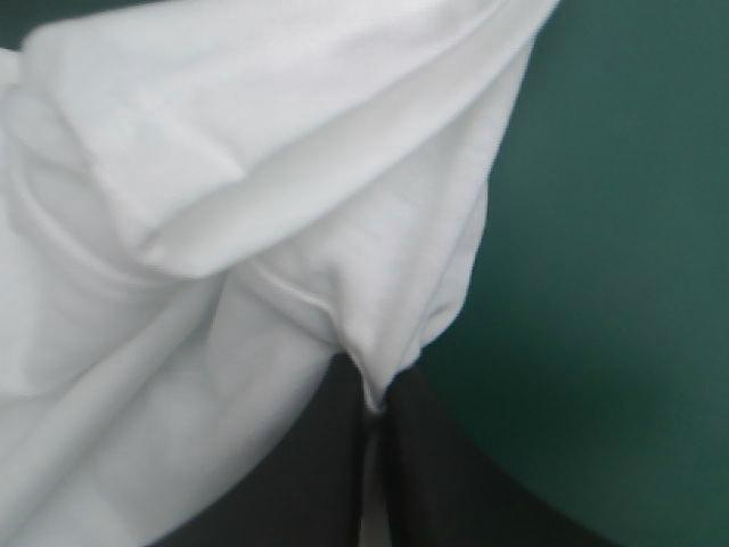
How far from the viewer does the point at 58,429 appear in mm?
133

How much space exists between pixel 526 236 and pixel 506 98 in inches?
1.26

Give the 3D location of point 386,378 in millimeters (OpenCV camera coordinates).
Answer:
(5, 26, 112)

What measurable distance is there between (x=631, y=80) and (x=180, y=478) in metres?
0.14

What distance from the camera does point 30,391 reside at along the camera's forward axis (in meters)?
0.13

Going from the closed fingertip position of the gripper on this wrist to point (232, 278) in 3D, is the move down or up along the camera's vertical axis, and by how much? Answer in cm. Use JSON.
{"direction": "up", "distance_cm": 2.5}

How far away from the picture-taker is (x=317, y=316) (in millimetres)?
119

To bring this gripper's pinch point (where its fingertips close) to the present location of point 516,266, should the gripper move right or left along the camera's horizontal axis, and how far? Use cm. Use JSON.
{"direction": "right", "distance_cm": 3.5}

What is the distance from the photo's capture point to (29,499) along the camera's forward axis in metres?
0.14

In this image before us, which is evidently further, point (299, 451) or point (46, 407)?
point (46, 407)

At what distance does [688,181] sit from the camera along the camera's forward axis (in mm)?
127

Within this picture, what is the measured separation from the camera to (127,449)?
5.44 inches

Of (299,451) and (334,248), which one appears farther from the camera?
(334,248)

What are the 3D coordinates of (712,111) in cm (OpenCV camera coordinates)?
(7.7, -3.0, 12.5)

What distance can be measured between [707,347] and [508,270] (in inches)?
1.84

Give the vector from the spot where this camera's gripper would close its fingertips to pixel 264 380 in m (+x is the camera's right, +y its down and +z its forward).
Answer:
(-0.023, -0.003, 0.001)

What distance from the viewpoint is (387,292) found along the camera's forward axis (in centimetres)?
11.7

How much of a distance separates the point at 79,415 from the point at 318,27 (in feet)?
0.34

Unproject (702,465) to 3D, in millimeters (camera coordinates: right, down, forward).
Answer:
(77, 50, 130)

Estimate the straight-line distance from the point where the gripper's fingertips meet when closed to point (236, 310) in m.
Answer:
0.04

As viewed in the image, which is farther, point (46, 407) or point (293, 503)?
point (46, 407)

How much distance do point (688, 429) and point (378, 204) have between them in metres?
0.09

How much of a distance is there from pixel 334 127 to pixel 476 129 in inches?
1.24

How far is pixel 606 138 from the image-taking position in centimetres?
12.9

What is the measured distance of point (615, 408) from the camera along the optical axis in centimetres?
13.2
